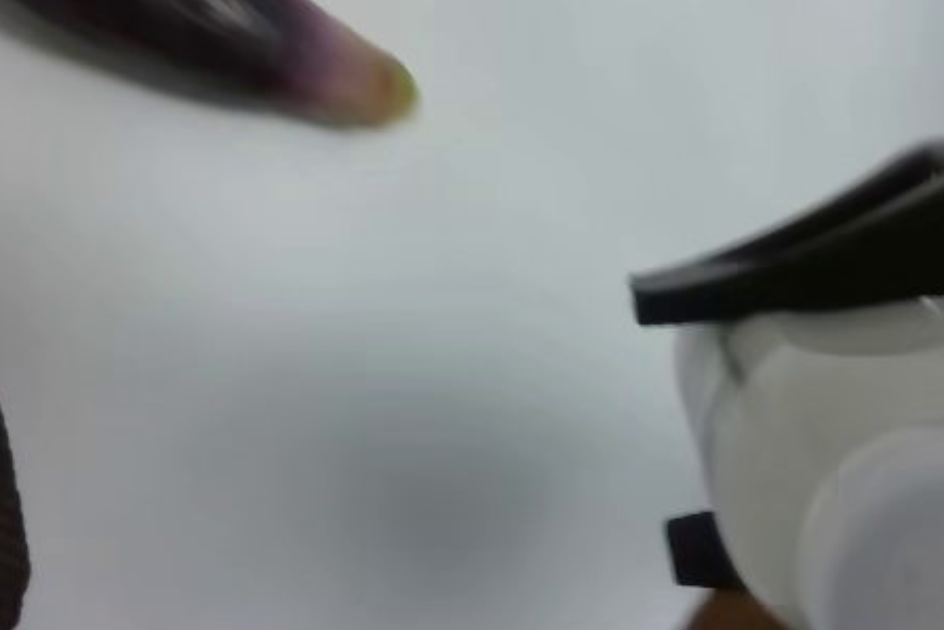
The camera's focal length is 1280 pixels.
Q: What's the distance from my viewpoint to the bottle at pixel (881, 496) in centimeters?
A: 18.1 centimetres
Q: Looking at the gripper, is the bottle at pixel (881, 496) off to its left or its right?
A: Right
